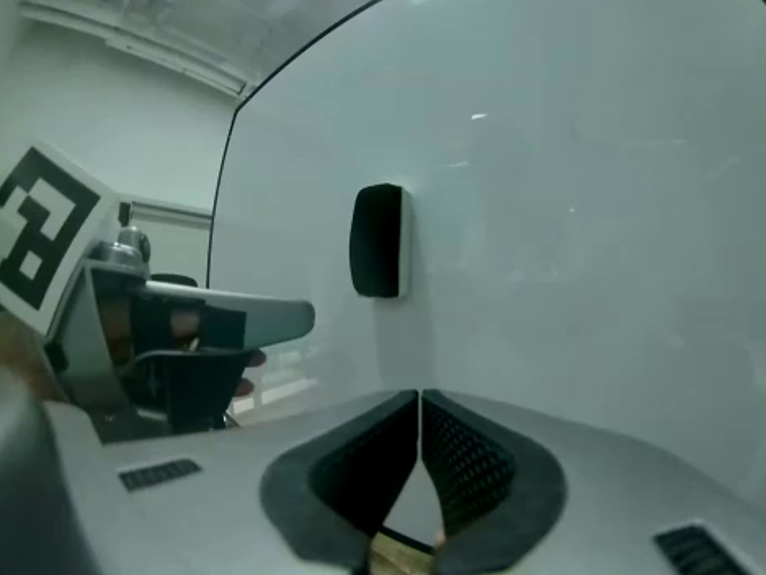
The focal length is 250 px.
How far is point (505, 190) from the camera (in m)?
0.20
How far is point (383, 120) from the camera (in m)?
0.28
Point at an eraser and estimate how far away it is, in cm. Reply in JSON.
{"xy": [376, 240], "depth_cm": 21.8}
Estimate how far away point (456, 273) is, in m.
0.22
